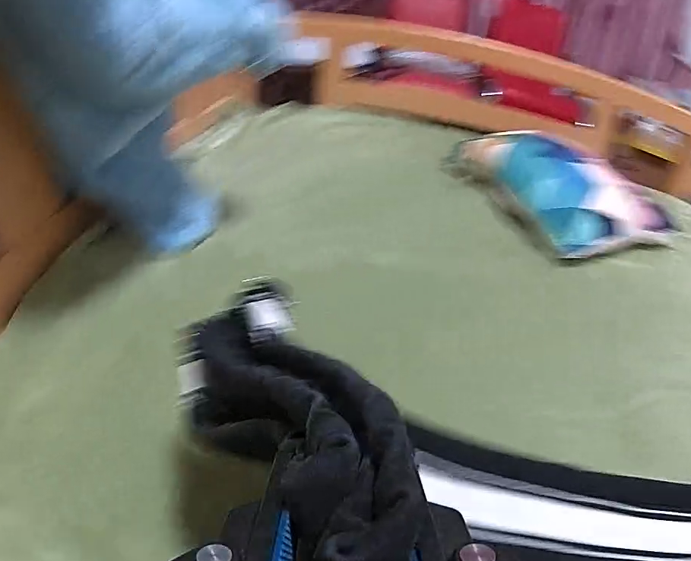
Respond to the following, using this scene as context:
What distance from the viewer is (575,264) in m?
0.637

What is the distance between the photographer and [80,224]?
535 mm

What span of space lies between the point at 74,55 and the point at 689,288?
0.886 meters

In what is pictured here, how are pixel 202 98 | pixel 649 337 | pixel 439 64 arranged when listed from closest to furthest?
pixel 649 337
pixel 202 98
pixel 439 64

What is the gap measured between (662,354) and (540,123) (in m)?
0.699

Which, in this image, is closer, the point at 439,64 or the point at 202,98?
the point at 202,98

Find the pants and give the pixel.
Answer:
(350, 505)

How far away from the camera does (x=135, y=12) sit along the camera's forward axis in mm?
300

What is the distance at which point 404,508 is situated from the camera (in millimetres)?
86

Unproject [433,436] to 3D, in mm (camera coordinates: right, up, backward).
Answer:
(64, -111, -319)

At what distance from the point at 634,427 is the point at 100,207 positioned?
685 mm

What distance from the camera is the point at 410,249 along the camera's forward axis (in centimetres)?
60.2

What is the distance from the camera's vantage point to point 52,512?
0.247 m

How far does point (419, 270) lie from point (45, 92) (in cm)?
45.8

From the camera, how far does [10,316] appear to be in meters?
0.414

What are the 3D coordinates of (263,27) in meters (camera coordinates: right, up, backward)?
(-0.086, 0.278, -0.451)

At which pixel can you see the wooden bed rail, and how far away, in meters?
(502,57), 0.930 meters

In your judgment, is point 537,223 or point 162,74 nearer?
point 162,74

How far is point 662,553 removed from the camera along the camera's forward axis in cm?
24.7
